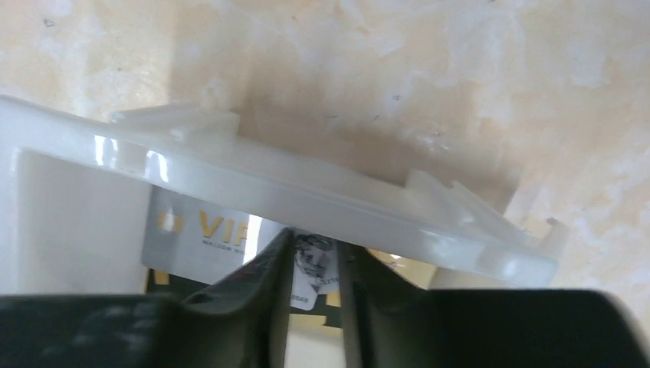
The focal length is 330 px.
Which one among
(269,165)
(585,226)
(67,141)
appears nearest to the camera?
(67,141)

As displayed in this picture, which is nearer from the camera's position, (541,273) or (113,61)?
(541,273)

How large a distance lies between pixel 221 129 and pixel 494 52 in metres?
0.12

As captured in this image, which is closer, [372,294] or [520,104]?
[372,294]

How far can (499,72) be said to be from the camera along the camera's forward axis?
0.14 meters

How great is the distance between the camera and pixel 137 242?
0.480 feet

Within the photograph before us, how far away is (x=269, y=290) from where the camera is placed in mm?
82

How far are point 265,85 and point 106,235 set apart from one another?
0.09 meters

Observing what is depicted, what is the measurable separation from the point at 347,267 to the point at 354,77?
3.33 inches

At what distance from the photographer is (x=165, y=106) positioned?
142mm

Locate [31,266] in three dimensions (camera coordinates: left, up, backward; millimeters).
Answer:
(81, -22, -91)

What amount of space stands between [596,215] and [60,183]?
0.721ft

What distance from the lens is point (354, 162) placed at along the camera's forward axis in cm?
15.5

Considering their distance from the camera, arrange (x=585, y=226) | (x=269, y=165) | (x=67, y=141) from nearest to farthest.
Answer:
(x=67, y=141) → (x=269, y=165) → (x=585, y=226)

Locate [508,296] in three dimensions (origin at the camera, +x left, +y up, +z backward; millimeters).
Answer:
(-19, -11, -34)

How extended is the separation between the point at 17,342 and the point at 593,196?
20.4 cm

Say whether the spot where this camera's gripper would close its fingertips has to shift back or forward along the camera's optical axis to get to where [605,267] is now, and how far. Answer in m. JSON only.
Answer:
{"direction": "forward", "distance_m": 0.020}

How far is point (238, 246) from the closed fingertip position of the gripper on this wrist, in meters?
0.04

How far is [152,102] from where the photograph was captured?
0.15 meters

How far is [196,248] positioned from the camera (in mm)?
154

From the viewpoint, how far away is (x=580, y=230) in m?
0.16

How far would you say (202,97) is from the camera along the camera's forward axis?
148mm

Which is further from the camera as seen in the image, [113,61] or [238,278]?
[113,61]

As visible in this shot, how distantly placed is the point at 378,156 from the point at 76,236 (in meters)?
0.12

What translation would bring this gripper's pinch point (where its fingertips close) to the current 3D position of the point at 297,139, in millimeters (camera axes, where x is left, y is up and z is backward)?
(9, 42, -4)

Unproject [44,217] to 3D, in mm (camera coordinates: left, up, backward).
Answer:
(77, -9, -90)

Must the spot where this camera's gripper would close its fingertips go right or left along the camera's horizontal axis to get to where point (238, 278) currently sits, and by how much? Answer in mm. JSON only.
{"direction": "left", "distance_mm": 19}
